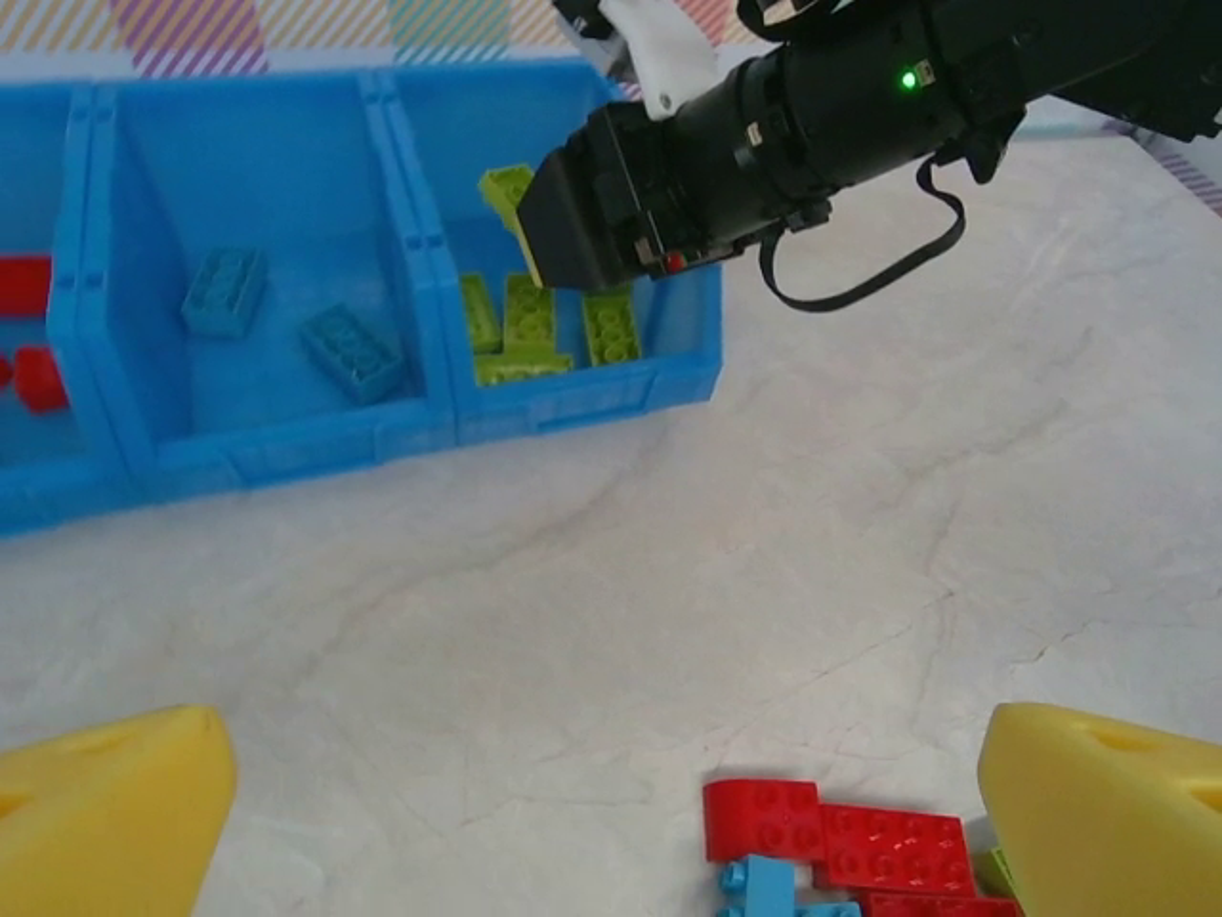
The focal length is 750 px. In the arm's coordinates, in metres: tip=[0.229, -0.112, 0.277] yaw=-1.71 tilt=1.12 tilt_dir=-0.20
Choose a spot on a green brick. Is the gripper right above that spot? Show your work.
Green brick: at (613, 339)
Where the gripper would land: below the image
Offset right in the image ≈ 0.038 m
Offset up in the image ≈ 0.320 m
Image right, in the arm's axes = (cos(yaw), sin(yaw)) = (cos(-1.71), sin(-1.71)) = (-0.139, -0.990)
Image up, in the arm's axes = (-sin(yaw), cos(yaw)) = (0.990, -0.139)
Move = offset right × image right + offset up × image up = 0.038 × (-0.139, -0.990) + 0.320 × (0.990, -0.139) = (0.312, -0.082) m
Goal = tip + move = (0.229, -0.112) + (0.312, -0.082) = (0.541, -0.194) m
Length of the move = √(0.312² + (-0.082)²) = 0.323 m
Lined up (within 0.02 m)? 0.323 ≥ 0.02, so no
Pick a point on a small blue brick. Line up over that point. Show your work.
Small blue brick: at (367, 367)
Where the gripper would land: below the image
Offset right in the image ≈ -0.107 m
Offset up in the image ≈ 0.283 m
Image right, in the arm's axes = (cos(yaw), sin(yaw)) = (cos(-1.71), sin(-1.71)) = (-0.139, -0.990)
Image up, in the arm's axes = (-sin(yaw), cos(yaw)) = (0.990, -0.139)
Move = offset right × image right + offset up × image up = -0.107 × (-0.139, -0.990) + 0.283 × (0.990, -0.139) = (0.295, 0.067) m
Goal = tip + move = (0.229, -0.112) + (0.295, 0.067) = (0.524, -0.045) m
Length of the move = √(0.295² + 0.067²) = 0.303 m
Lined up to begin with (within 0.02 m)? 0.303 ≥ 0.02, so no
